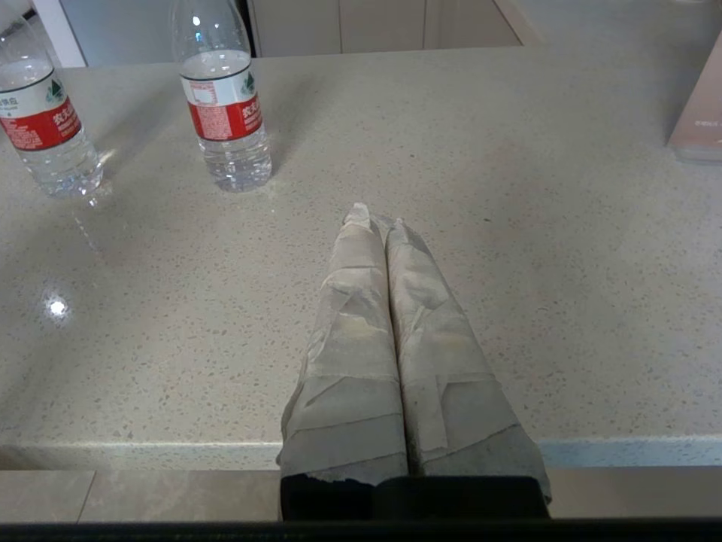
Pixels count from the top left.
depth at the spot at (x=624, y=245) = 40.7 cm.
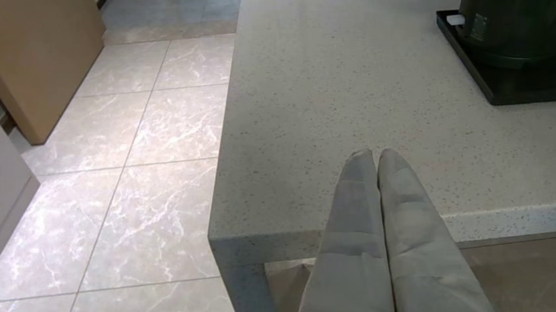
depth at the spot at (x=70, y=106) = 227.9 cm.
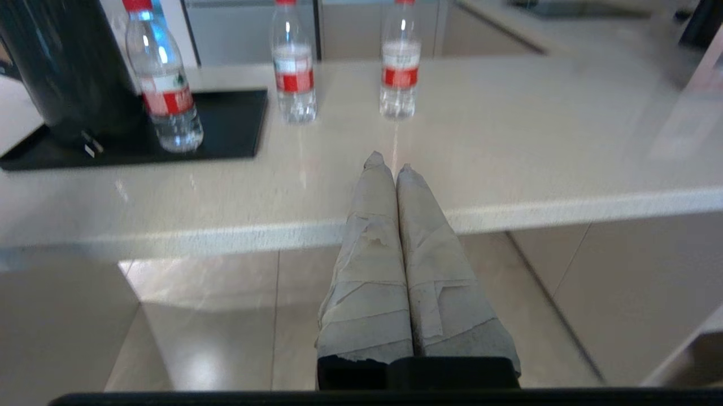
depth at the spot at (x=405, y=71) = 59.1 cm.
